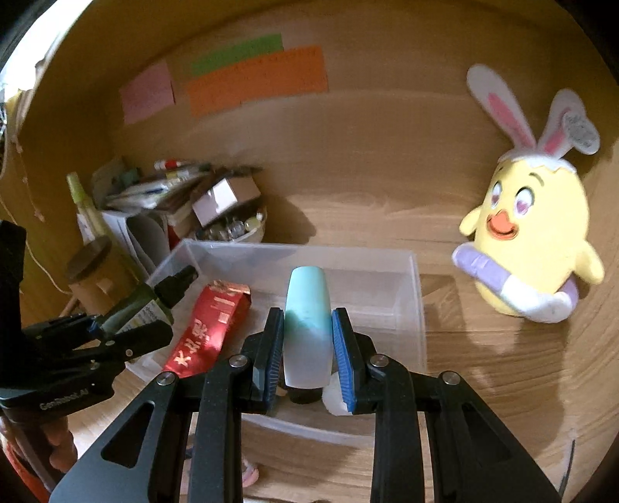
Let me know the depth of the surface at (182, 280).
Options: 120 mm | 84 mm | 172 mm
172 mm
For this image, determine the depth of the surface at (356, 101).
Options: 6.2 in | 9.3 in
9.3 in
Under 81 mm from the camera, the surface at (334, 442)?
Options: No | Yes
No
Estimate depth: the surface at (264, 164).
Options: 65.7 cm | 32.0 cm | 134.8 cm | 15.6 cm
32.0 cm
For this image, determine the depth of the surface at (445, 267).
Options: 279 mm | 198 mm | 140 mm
279 mm
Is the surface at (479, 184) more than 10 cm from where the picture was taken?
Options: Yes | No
Yes
